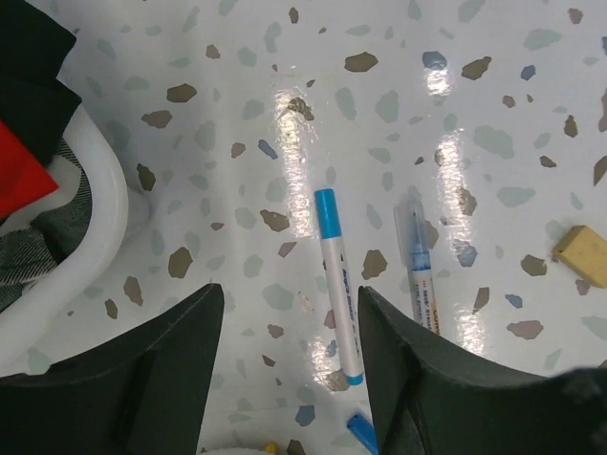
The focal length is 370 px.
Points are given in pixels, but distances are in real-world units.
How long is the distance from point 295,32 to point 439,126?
0.360 feet

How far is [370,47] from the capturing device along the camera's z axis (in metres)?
0.23

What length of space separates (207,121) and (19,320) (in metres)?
0.15

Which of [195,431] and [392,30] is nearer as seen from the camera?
[195,431]

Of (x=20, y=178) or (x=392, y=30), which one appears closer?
(x=20, y=178)

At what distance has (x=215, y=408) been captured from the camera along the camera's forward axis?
0.25 m

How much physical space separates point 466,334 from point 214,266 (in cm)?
16.7

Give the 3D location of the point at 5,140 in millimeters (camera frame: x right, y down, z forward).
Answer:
(-98, -28, 123)

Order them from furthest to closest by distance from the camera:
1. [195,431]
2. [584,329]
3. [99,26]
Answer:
[99,26] → [584,329] → [195,431]

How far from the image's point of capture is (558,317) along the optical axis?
223 millimetres

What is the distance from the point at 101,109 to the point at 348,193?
177 mm

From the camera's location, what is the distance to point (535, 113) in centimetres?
22.4

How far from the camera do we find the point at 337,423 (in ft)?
0.78

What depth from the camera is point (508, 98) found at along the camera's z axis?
22.6cm

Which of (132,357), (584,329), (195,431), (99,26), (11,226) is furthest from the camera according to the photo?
(99,26)

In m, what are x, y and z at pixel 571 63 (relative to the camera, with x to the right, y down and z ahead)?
(0.162, -0.100, 0.221)

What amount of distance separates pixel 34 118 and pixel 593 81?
287 millimetres

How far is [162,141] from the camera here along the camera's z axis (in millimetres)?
251

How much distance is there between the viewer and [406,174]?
0.764 feet

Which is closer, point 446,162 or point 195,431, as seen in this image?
point 195,431

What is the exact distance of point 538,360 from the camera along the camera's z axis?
0.735 ft

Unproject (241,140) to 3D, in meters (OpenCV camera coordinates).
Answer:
(-0.041, -0.057, 0.245)

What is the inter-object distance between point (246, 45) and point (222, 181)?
90 millimetres
